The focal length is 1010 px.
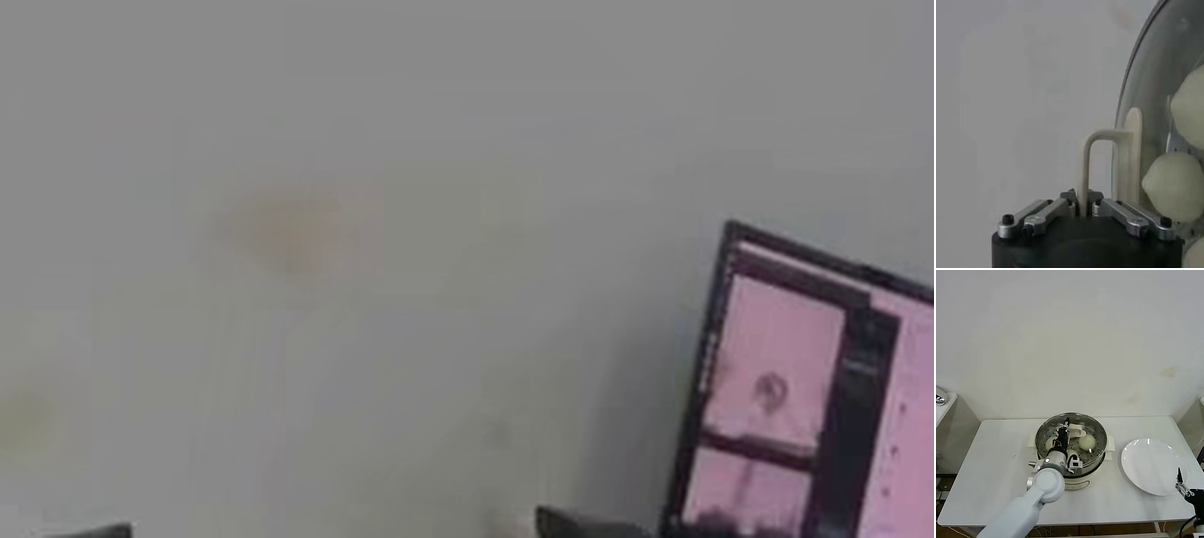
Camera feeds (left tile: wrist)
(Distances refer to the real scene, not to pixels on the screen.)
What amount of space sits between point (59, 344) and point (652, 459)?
48.6 cm

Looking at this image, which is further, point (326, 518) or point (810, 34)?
point (810, 34)

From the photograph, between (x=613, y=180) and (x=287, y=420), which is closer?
(x=287, y=420)

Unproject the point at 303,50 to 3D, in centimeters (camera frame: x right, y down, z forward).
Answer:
(-12.2, -16.1, 73.3)

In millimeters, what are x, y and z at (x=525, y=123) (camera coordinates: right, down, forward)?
(41, -113, 803)

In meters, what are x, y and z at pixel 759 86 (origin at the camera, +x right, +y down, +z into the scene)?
(0.235, -0.150, 0.885)

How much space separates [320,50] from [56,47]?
0.190m

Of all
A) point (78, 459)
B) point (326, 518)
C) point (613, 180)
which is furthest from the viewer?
point (613, 180)

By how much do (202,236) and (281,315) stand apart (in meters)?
0.083

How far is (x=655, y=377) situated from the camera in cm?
85.6

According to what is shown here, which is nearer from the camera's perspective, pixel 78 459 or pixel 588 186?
pixel 78 459

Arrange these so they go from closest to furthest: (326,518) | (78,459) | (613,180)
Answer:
(78,459) → (326,518) → (613,180)

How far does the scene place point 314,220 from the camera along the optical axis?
73.9 cm

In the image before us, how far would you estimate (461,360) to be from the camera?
31.02 inches

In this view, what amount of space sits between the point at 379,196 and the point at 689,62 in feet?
0.936

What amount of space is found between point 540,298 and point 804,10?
33.6 centimetres

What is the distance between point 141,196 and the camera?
2.260 feet

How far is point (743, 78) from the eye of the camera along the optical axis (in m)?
0.879

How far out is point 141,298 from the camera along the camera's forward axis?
0.691 metres

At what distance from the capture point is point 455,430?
2.584 feet

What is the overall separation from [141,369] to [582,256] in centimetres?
35.8

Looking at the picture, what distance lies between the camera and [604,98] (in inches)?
32.62

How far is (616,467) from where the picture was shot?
33.24 inches
